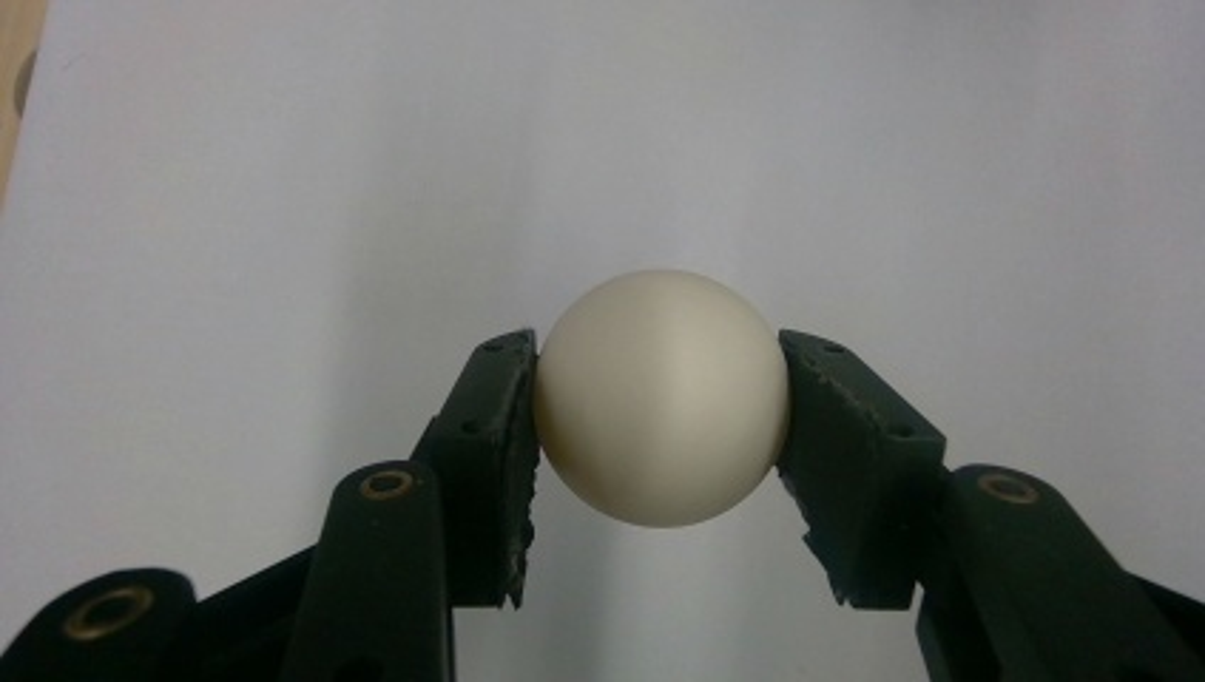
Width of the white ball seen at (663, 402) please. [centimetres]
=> 3.4 centimetres
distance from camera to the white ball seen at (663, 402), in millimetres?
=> 75 millimetres
